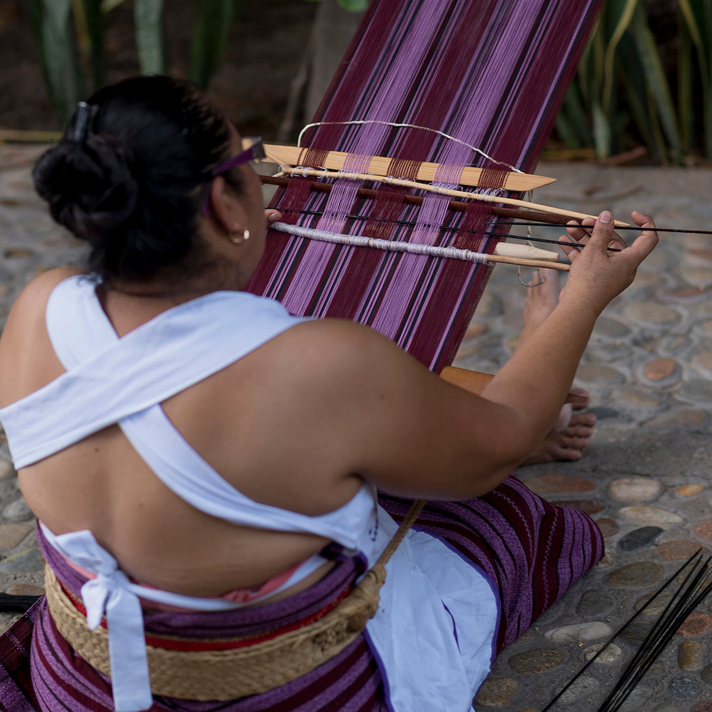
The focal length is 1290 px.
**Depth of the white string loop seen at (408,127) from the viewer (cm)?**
224.1 centimetres.

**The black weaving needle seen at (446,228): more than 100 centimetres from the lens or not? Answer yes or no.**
Yes.

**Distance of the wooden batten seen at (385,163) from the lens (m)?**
2.200 metres.

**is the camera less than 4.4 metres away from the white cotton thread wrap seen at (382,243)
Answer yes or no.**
Yes.

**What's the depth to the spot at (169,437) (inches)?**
62.9 inches.

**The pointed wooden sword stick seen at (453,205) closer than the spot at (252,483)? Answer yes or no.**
No.

